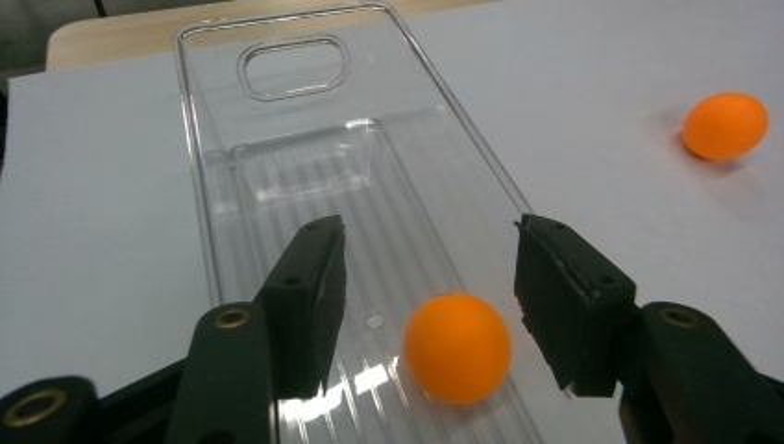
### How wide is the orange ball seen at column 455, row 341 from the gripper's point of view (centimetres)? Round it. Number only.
4

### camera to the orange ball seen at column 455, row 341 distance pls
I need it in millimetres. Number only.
142

